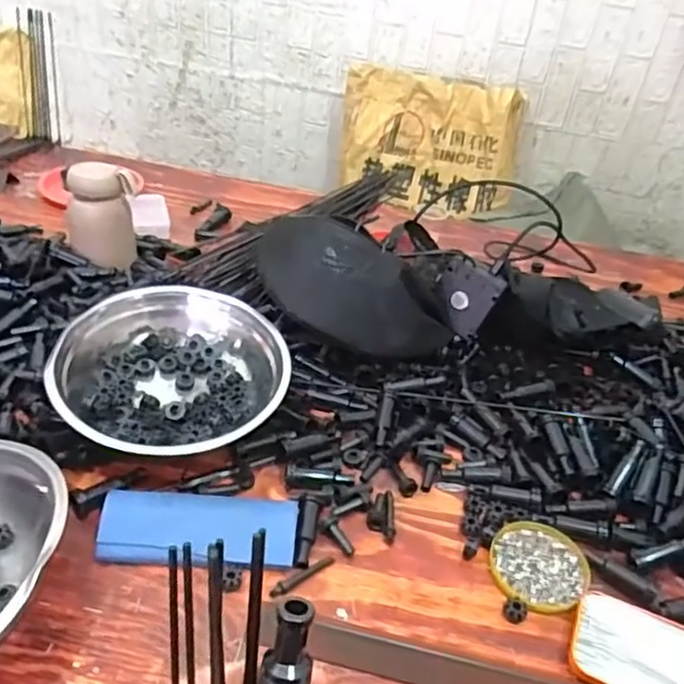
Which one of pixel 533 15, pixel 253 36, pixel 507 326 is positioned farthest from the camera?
pixel 253 36

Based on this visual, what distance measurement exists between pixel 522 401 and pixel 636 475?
141 mm

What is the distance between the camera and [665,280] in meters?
1.046

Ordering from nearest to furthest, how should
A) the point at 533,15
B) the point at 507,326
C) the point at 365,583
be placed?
the point at 365,583 < the point at 507,326 < the point at 533,15

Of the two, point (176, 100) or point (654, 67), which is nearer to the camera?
point (654, 67)

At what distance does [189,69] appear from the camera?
1.950 metres

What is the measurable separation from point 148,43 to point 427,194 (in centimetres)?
95.2

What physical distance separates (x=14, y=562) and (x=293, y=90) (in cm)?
167.5

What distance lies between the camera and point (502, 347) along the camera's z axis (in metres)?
0.825

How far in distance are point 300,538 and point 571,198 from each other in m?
1.463

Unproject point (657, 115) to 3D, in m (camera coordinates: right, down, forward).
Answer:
(0.850, -0.609, 1.761)

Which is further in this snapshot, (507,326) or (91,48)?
(91,48)

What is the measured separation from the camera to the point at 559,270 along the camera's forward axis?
103.3 cm

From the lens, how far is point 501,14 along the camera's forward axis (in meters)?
1.679

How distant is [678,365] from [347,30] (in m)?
1.386

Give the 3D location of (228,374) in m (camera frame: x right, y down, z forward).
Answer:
(-0.122, 0.035, 0.701)

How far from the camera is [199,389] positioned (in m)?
0.685

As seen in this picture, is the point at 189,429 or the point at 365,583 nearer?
the point at 365,583

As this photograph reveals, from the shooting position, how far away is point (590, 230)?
1692mm

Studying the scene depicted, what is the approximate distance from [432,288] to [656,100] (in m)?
1.331

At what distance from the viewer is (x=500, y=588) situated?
554 millimetres

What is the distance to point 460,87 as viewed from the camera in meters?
1.652

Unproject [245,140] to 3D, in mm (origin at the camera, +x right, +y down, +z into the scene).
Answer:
(-300, -626, 2036)
